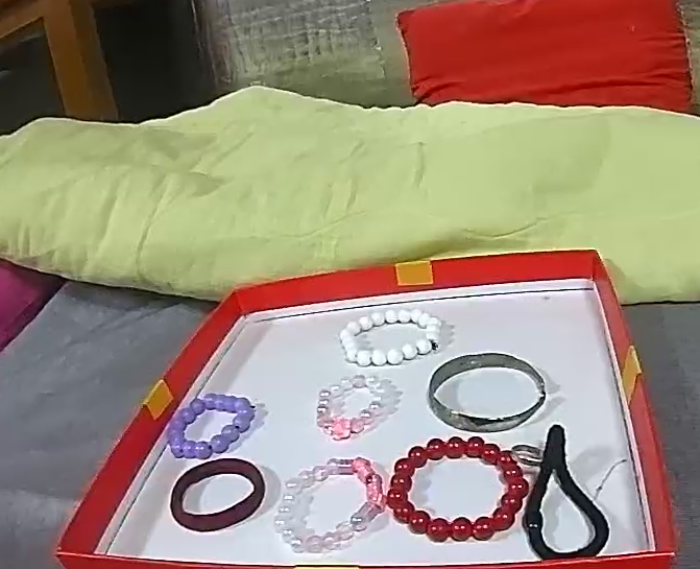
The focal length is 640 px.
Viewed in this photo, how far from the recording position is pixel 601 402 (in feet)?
1.015

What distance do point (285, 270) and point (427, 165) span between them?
0.446 ft

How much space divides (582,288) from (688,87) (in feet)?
1.887

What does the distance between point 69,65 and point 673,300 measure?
0.929m

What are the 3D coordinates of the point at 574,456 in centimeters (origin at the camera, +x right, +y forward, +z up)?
(10.4, 27.7, -7.7)

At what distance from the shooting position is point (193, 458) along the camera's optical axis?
0.339 meters

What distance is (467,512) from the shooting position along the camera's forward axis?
257 mm

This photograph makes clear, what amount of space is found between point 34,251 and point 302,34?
2.209 feet

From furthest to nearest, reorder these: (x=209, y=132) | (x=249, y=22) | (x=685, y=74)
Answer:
(x=249, y=22), (x=685, y=74), (x=209, y=132)

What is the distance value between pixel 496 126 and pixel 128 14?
0.773 metres

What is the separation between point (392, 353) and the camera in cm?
37.6

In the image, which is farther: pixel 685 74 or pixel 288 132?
pixel 685 74

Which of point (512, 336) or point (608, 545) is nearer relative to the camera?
point (608, 545)

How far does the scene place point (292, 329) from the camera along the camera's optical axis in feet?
1.495

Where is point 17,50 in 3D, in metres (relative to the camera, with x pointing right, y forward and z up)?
(-0.563, 0.950, 0.440)

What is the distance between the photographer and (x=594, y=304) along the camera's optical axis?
40.2 cm

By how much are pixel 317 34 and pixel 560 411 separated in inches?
35.34

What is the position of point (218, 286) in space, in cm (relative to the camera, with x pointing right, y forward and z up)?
(-10.2, 49.4, 0.1)

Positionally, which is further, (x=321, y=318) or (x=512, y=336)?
(x=321, y=318)

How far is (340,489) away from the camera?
28.8cm

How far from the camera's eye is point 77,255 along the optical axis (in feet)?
1.713

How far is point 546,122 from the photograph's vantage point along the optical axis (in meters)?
0.529

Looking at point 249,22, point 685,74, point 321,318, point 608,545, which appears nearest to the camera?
point 608,545
